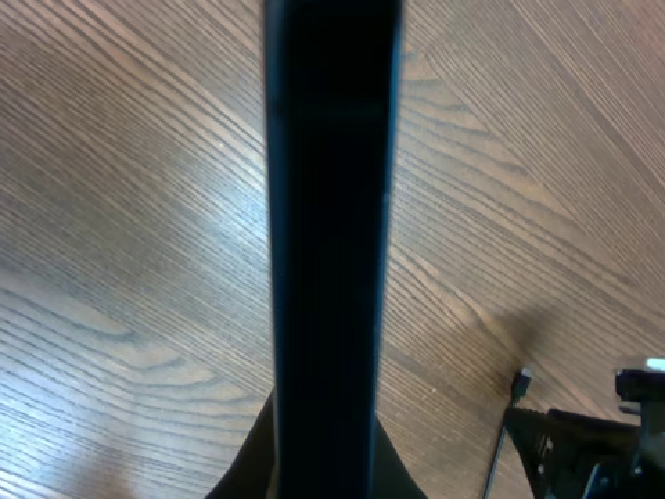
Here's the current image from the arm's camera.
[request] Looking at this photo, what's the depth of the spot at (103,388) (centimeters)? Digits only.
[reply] 30.1
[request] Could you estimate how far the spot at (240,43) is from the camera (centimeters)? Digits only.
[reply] 29.5
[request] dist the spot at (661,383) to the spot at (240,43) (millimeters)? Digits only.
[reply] 358
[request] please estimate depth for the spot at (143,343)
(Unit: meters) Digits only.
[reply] 0.305
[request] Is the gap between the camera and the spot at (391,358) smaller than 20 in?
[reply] yep
